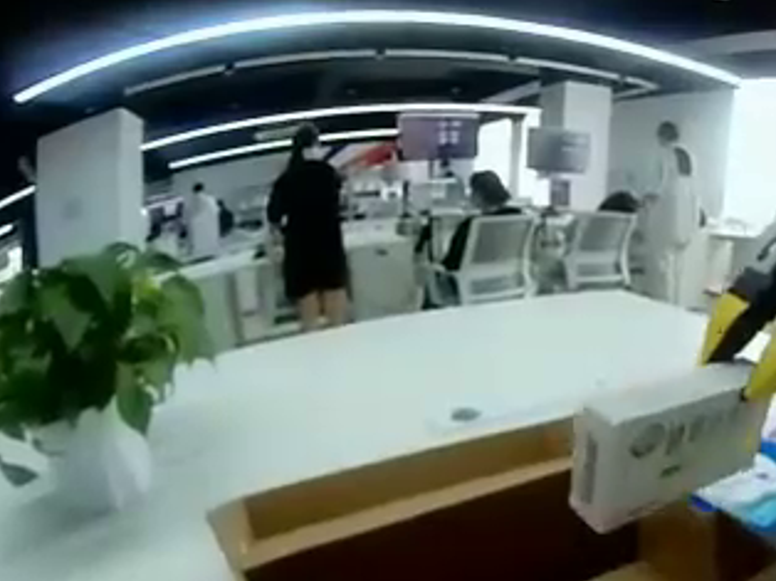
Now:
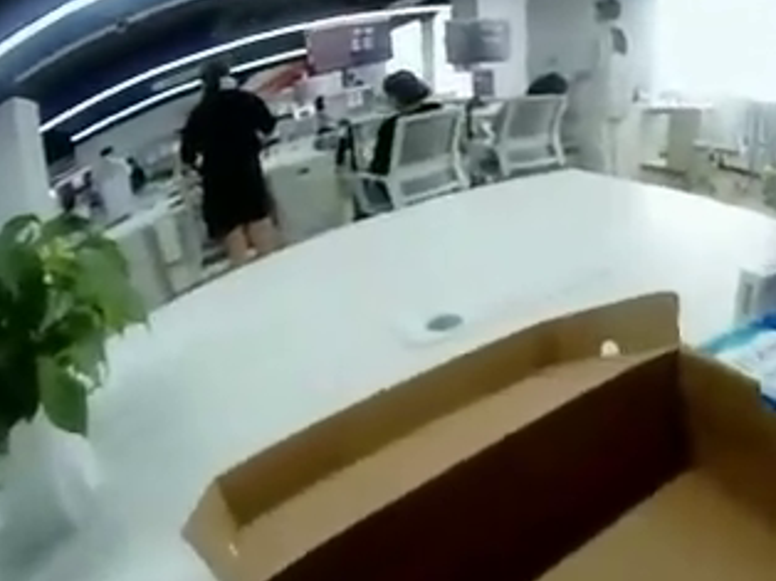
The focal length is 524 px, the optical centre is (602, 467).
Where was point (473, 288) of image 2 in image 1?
[500, 389]
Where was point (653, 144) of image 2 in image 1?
[718, 271]
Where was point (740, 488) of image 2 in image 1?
[676, 580]
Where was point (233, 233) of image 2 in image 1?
[308, 298]
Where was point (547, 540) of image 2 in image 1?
out of view
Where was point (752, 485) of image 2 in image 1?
[685, 578]
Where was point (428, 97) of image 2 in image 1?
[509, 201]
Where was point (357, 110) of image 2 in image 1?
[438, 202]
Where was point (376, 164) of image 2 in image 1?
[450, 258]
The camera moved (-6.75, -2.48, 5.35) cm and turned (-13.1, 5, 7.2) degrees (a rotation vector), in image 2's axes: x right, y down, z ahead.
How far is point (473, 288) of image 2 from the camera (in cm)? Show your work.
Match in image 1: (500, 389)
Lens distortion: too large to triangulate
Estimated depth ≈ 61.3 cm
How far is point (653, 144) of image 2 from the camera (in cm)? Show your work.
Match in image 1: (718, 271)
Lens distortion: too large to triangulate
Estimated depth ≈ 421.8 cm
